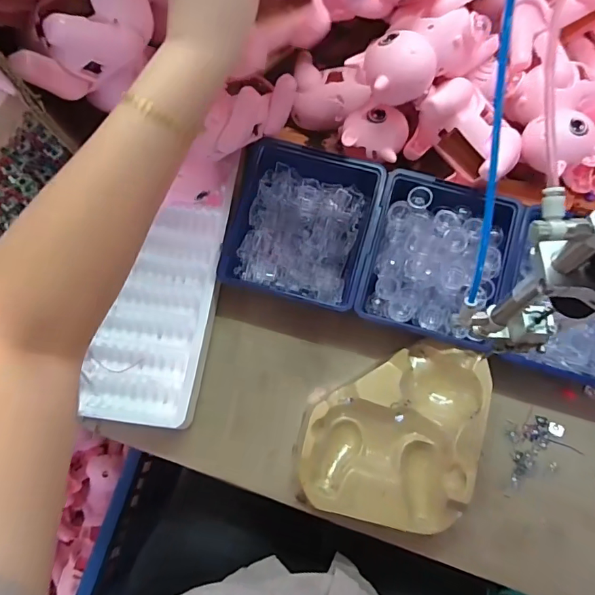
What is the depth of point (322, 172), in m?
0.454
